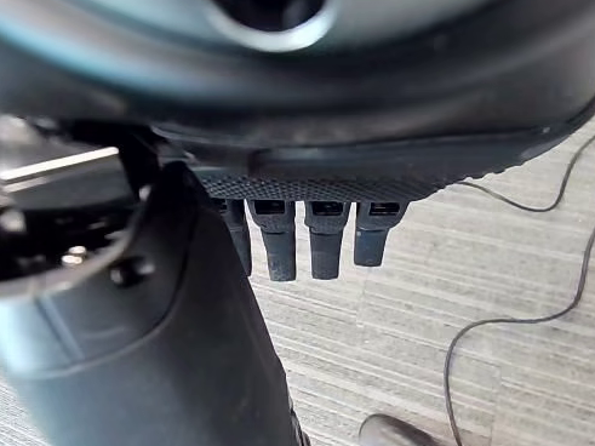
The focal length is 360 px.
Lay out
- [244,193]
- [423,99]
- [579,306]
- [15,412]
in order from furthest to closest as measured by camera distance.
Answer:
[15,412] → [579,306] → [244,193] → [423,99]

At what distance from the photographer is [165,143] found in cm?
6.2

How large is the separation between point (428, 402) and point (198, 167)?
2.160 ft

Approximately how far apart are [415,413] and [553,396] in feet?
0.698

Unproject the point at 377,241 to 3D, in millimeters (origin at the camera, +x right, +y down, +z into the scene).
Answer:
(37, 9, 165)

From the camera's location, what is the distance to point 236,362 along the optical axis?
0.065 m

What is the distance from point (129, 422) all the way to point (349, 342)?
0.659m

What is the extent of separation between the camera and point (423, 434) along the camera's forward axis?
59.1cm

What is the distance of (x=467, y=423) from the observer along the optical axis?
0.572 metres

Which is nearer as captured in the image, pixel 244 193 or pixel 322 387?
pixel 244 193

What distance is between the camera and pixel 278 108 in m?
0.056

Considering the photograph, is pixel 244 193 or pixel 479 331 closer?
pixel 244 193

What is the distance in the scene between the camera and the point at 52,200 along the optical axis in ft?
0.178

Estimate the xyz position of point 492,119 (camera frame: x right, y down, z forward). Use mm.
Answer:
(34, -18, 61)

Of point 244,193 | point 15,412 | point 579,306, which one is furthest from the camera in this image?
point 15,412

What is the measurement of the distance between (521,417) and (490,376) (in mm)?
70

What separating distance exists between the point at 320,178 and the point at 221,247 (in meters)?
0.026

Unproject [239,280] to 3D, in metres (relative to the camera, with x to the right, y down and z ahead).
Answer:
(-0.011, 0.011, 0.069)

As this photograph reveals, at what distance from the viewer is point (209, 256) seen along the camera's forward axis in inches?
2.44

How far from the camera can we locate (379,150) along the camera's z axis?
0.217 feet

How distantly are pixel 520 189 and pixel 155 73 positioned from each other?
28.58 inches

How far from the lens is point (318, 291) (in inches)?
28.25
